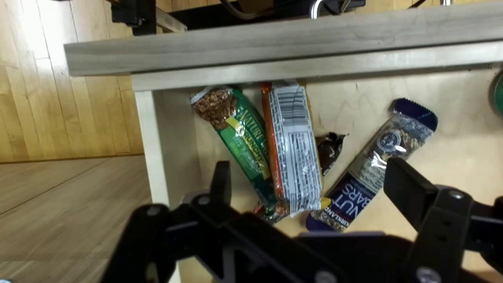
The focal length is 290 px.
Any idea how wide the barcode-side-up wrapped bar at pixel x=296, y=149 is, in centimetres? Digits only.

3.9

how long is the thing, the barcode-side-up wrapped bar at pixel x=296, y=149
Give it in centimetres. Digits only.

10.7

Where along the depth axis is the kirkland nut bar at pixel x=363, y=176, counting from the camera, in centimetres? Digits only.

28.2

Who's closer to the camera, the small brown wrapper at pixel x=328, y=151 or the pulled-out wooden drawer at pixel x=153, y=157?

pulled-out wooden drawer

